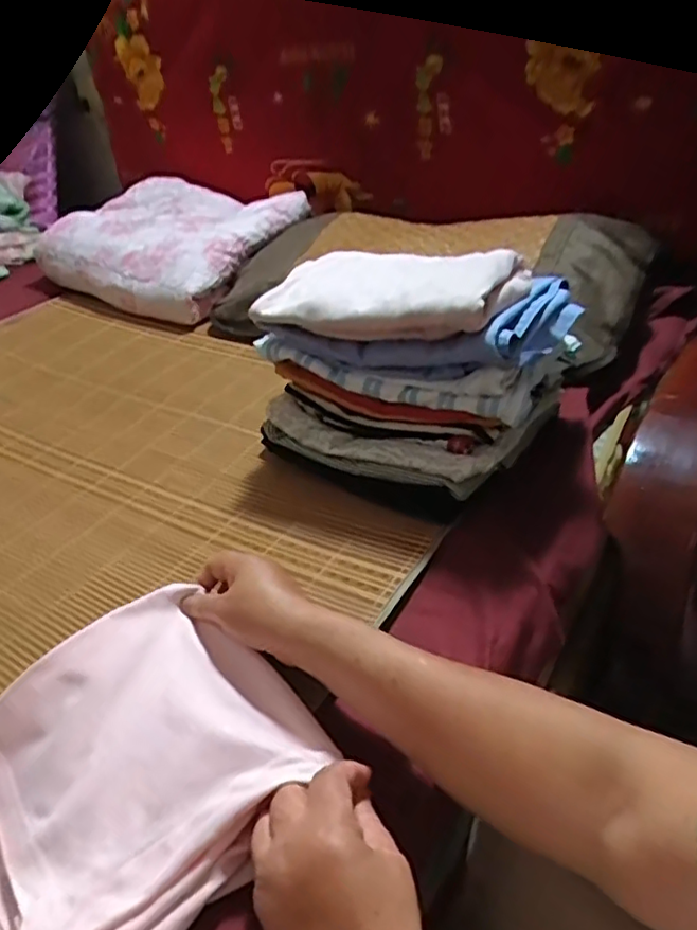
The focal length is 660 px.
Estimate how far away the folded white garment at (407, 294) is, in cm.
68.1
